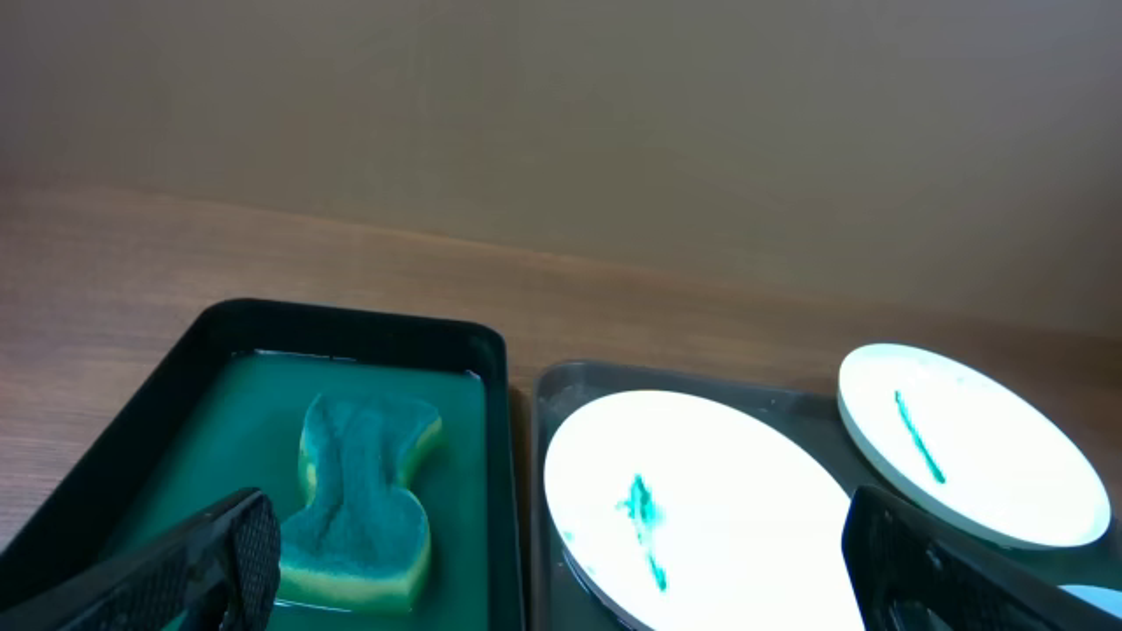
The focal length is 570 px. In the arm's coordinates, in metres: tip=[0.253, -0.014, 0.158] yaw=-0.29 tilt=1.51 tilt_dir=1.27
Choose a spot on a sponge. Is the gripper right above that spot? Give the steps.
Sponge: pixel (363, 496)
Going straight down, the gripper lands: below the image
Offset right in the image ~ -0.065 m
Offset up in the image ~ 0.123 m
Image right, in the arm's axes = (cos(yaw), sin(yaw)) = (cos(-0.29), sin(-0.29)) = (0.958, -0.286)
Image up, in the arm's axes = (-sin(yaw), cos(yaw)) = (0.286, 0.958)
Move = offset right * image right + offset up * image up = -0.065 * (0.958, -0.286) + 0.123 * (0.286, 0.958) = (-0.027, 0.136) m
Target = tip + move = (0.253, -0.014) + (-0.027, 0.136) = (0.226, 0.122) m
Length of the move = sqrt((-0.027)**2 + 0.136**2) = 0.139 m
Lined up (within 0.02 m)? 0.139 >= 0.02, so no
